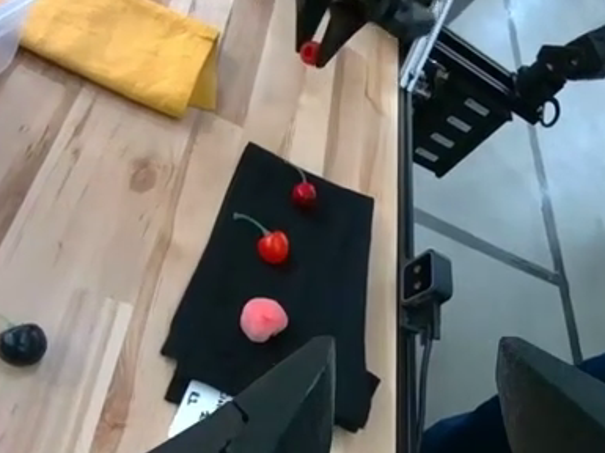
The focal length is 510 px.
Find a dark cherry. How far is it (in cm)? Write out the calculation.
Location: (21, 342)
Endpoints: (20, 324), (20, 365)
Apparent span = 365 - 324 = 41 px
True span ~ 2.4 cm
Depth = focal length * true span / apparent span = 510 * 2.4 / 41 = 29.9 cm
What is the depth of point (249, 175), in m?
0.464
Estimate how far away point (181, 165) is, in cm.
43.4
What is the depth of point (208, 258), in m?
0.407
